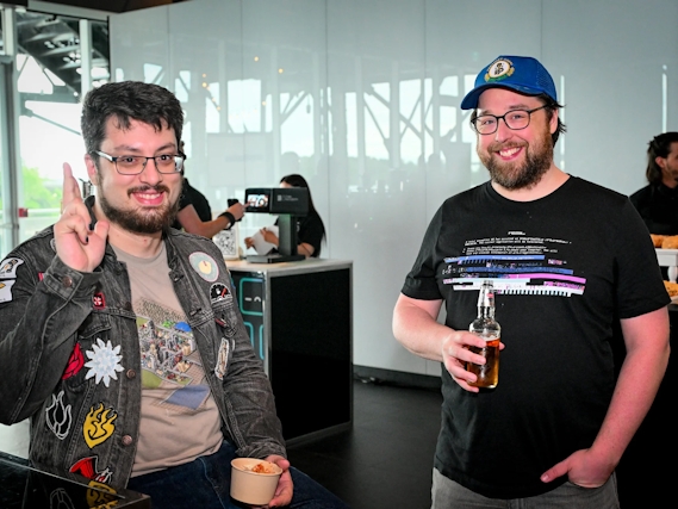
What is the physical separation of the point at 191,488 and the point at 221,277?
56cm

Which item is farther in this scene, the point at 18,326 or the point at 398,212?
the point at 398,212

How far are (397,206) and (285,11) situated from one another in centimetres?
195

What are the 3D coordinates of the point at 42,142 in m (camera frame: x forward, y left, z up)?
(9.44, 3.41, 1.29)

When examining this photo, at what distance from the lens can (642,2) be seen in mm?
5074

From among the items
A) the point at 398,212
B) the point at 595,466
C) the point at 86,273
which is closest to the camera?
the point at 86,273

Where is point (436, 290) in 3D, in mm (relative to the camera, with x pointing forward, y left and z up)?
(2203, -262, -96)

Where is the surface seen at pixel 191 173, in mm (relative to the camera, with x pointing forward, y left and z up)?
(7765, 1396, 766)

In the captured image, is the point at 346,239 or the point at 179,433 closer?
the point at 179,433

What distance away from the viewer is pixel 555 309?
193cm

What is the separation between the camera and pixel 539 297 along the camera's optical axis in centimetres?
195

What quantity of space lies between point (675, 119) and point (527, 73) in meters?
3.40

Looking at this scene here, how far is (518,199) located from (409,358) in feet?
14.0

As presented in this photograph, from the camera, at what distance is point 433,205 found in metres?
6.04

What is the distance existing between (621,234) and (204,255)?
1032mm

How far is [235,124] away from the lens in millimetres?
7311

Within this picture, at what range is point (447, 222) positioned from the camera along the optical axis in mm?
2142

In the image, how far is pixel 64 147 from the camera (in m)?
9.59

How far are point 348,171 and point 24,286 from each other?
16.1ft

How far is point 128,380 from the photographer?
180 cm

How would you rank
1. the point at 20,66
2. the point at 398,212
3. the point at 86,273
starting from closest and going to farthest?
the point at 86,273, the point at 398,212, the point at 20,66

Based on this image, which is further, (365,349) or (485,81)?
(365,349)

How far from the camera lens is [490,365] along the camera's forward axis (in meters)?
1.84
